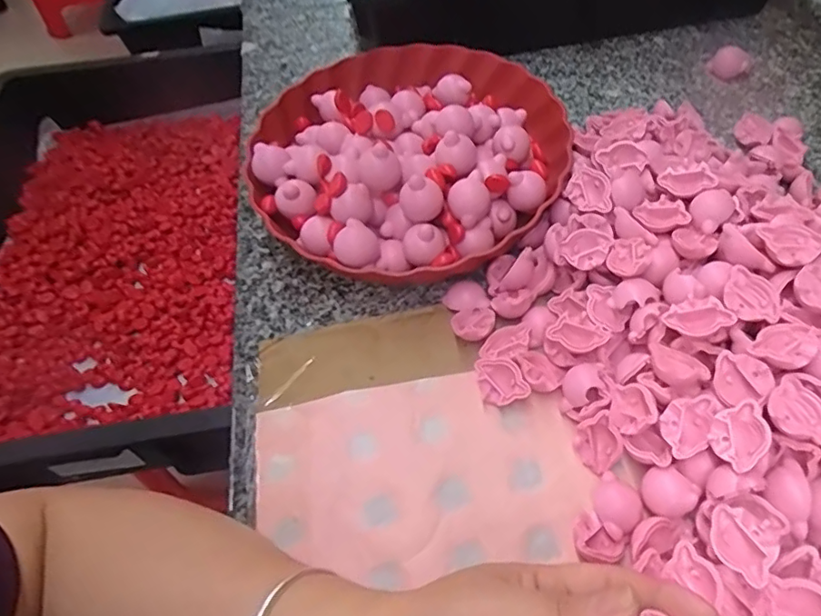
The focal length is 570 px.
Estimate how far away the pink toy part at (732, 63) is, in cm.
54.3
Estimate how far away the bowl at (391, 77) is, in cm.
44.9
